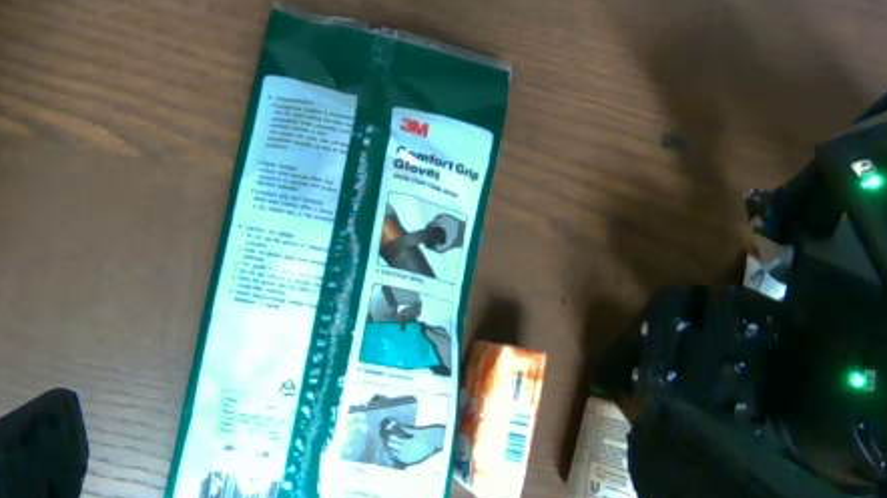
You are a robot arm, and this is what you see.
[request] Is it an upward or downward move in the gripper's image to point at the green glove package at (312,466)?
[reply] down
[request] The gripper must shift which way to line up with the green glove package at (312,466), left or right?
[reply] left
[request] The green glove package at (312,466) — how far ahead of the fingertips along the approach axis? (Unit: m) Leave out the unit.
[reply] 0.152
